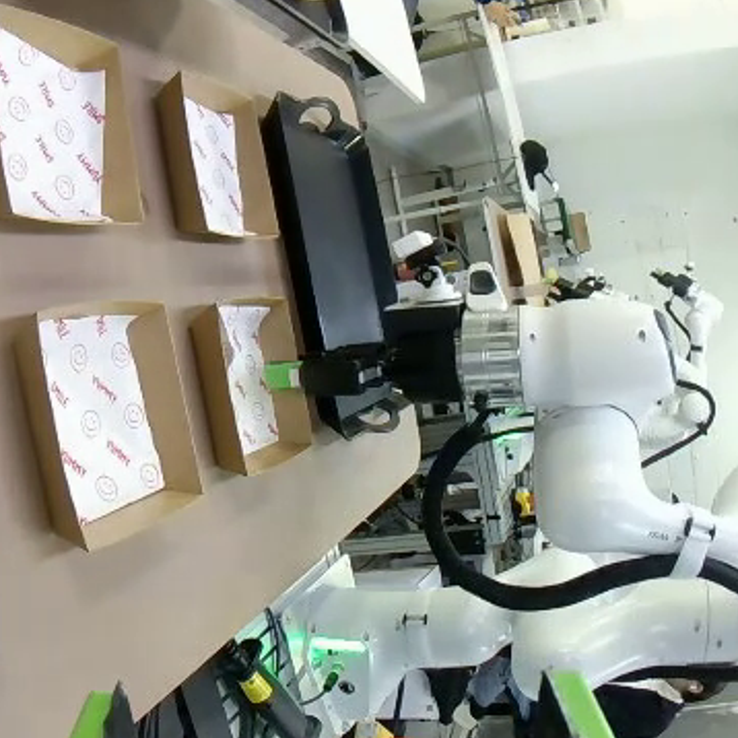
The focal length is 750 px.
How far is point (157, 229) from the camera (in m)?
0.56
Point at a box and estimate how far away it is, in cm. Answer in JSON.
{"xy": [147, 334], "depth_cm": 51.0}
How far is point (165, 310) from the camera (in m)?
0.51
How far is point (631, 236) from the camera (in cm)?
437.6
